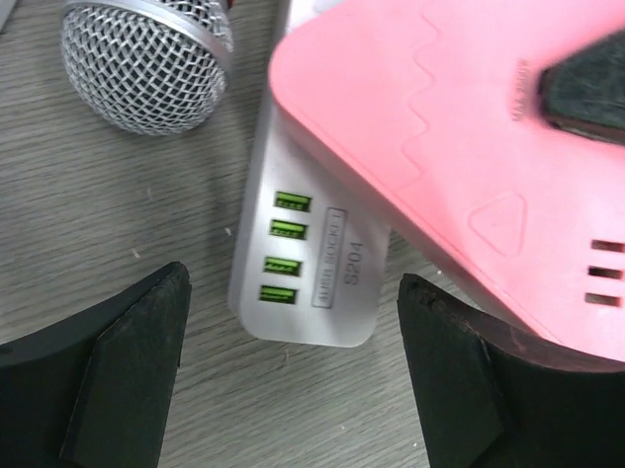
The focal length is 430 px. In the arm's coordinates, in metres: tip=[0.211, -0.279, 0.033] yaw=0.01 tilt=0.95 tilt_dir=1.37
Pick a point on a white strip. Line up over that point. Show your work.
White strip: at (304, 325)
Where the gripper would land: (294, 284)
Error right in the picture ≈ 0.000 m
Error up in the picture ≈ -0.012 m
Picture right, in the arm's axes = (cos(yaw), sin(yaw)) = (cos(0.01), sin(0.01)) = (1.000, 0.010)
Picture up, in the arm's axes = (-sin(yaw), cos(yaw)) = (-0.010, 1.000)
Move = error right · picture right + error up · picture up = 0.000 · (1.000, 0.010) + (-0.012) · (-0.010, 1.000) = (0.000, -0.012) m
New position = tip + move = (0.211, -0.279) + (0.000, -0.012) = (0.211, -0.291) m
Length of the move = √(0.000² + (-0.012)²) = 0.012 m
Lined up already (within 0.02 m)? 0.012 < 0.02, so yes
